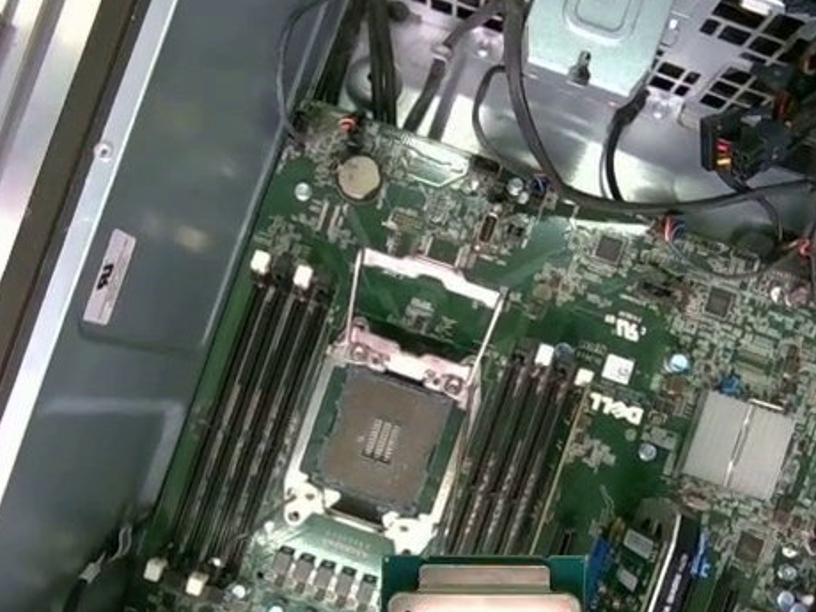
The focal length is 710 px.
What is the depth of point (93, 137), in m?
0.182
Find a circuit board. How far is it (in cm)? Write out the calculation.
Position in the image: (462, 368)
Edges: (197, 395), (813, 600)
Size in the image = √((813 - 197)² + (600 - 395)²) = 649 px
True size ≈ 30.3 cm
Depth = focal length · true size / size in the image = 710 · 30.3 / 649 = 33.1 cm
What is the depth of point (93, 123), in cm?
18.2
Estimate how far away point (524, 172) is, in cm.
32.3
